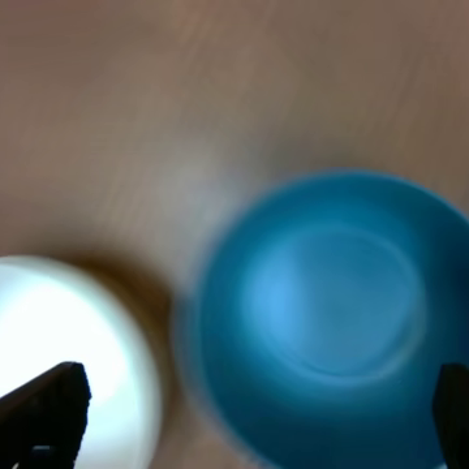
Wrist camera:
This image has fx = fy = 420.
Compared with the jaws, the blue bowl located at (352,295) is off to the right.
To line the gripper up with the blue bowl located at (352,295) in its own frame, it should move 0.064 m to the right and 0.082 m down.
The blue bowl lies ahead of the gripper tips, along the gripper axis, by 0.165 m.
